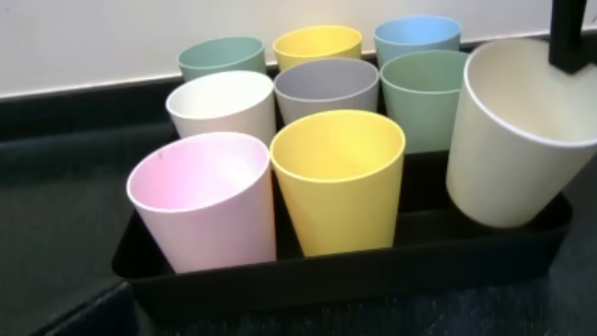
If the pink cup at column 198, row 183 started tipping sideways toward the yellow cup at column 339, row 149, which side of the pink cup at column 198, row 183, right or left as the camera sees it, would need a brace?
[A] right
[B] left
[A] right

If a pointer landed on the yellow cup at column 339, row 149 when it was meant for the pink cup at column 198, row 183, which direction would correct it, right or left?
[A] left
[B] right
[A] left

